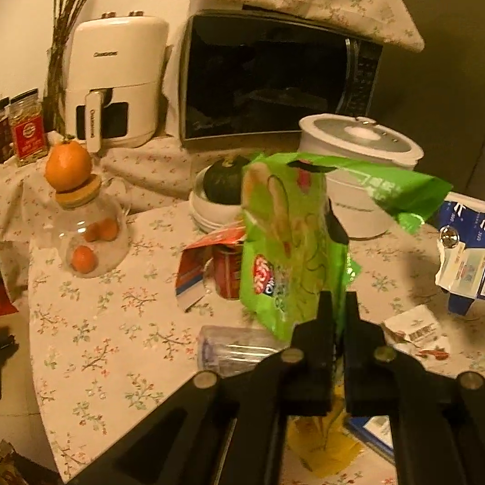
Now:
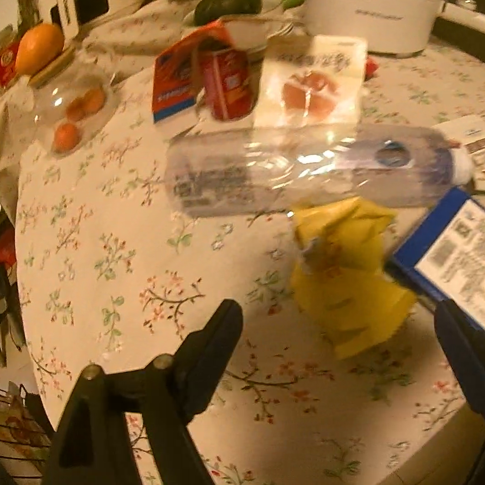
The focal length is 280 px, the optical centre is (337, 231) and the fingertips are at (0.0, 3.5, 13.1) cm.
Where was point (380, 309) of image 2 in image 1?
[341, 451]
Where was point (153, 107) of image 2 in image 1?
[176, 282]
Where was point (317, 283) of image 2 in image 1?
[302, 437]
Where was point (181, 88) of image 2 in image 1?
[196, 268]
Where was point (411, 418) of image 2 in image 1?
out of view
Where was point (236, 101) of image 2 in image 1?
[238, 287]
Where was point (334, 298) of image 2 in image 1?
[312, 445]
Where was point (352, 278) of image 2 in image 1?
[323, 435]
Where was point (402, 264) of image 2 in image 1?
[355, 425]
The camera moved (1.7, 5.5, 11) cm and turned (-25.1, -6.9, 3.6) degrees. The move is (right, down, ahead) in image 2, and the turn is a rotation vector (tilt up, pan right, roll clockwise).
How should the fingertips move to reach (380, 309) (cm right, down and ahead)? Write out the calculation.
In image 1: (341, 451)
Lens distortion: too large to triangulate
Depth by eye ~ 14.8 cm
Right of the camera ~ 2.3 cm
Down from the camera ~ 4.3 cm
Offset = (right, down, depth) - fingertips = (2.3, 4.3, 14.8) - (0.0, 3.5, 13.1) = (2.3, 0.8, 1.7) cm
Is that point where the fingertips would close? maybe
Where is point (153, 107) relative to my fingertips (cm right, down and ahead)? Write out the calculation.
In image 1: (176, 282)
Lens distortion: too large to triangulate
Depth by eye ~ 19.7 cm
Right of the camera ~ -16.8 cm
Down from the camera ~ -11.3 cm
Offset = (right, down, depth) - fingertips = (-16.8, -11.3, 19.7) - (0.0, 3.5, 13.1) = (-16.8, -14.8, 6.6) cm
Is that point where the fingertips would close? no
